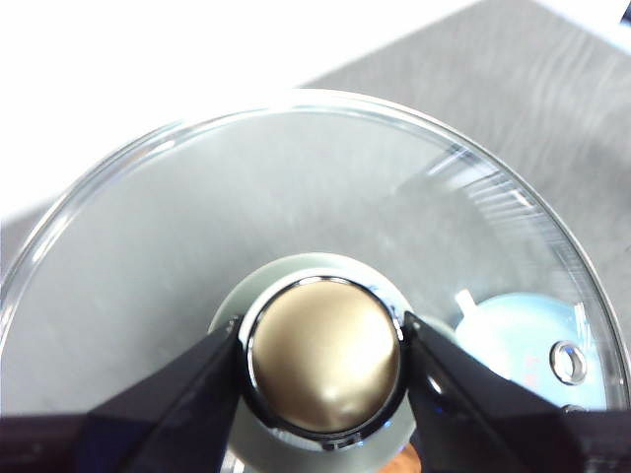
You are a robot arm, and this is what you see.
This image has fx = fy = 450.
Q1. closer to camera: pixel <421, 296> or pixel <282, 421>? Tell me briefly.
A1. I'd say pixel <282, 421>.

Q2. please estimate depth for pixel <597, 341>
Tell me briefly.
A2. Its depth is about 7.3 inches.

Q3. From the camera, how far is pixel <249, 373>? Tell me briefly.
A3. I'd say 4.2 inches.

